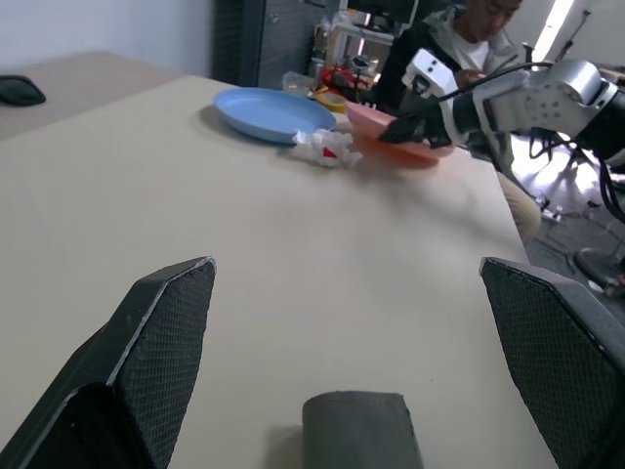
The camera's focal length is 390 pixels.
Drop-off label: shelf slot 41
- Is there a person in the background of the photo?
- Yes, a person is in the background at the upper right.
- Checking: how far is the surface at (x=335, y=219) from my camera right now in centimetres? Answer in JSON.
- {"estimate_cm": 41.0}
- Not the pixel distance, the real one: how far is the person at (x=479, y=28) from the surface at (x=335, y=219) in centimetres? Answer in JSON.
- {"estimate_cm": 99.7}
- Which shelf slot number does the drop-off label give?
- The label gives shelf slot 41.
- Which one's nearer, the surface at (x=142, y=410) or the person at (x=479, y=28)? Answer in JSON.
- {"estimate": "surface at (x=142, y=410)"}
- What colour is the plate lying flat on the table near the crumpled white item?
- The plate is blue.
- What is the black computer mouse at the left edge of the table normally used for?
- It is normally used to move a pointer and click on things on a computer.
